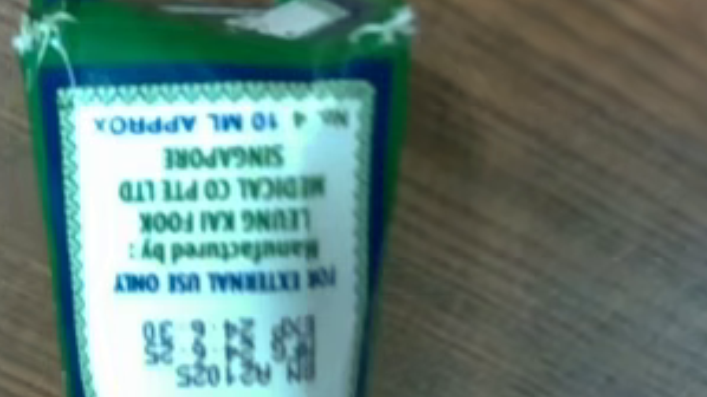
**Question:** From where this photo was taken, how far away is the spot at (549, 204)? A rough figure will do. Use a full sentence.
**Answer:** The camera is separated from the spot at (549, 204) by 9 centimeters.

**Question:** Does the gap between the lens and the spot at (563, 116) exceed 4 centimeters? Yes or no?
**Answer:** Yes

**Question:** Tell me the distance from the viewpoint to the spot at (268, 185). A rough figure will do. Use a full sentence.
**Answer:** The spot at (268, 185) has a depth from the camera of 5 centimeters.

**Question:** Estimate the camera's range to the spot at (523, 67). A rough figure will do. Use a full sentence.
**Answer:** The image puts the spot at (523, 67) at a depth of 9 centimeters.

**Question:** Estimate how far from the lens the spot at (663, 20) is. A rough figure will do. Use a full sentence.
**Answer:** From the viewpoint of this photo, the spot at (663, 20) is 9 centimeters away.

